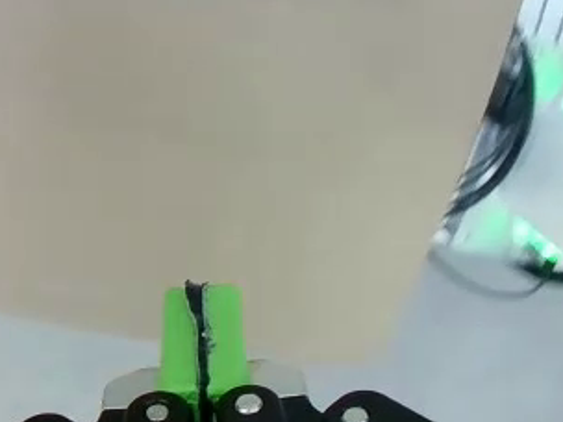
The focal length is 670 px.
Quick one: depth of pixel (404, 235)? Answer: 0.527 metres.
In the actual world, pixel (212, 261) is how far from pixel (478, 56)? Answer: 0.250 metres.
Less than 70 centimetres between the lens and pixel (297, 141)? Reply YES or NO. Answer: YES.
